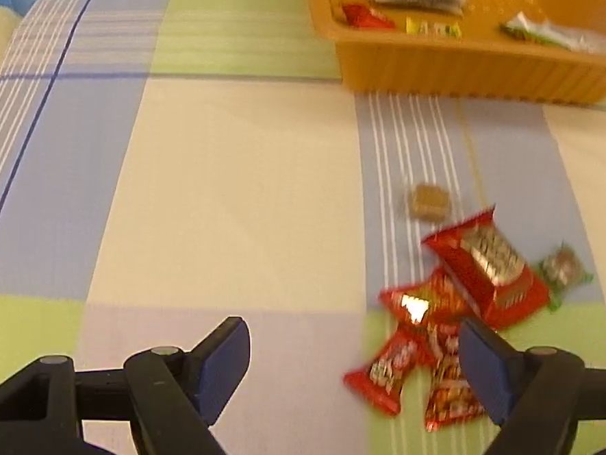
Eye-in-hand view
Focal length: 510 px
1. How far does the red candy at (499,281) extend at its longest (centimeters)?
Roughly 6.2 centimeters.
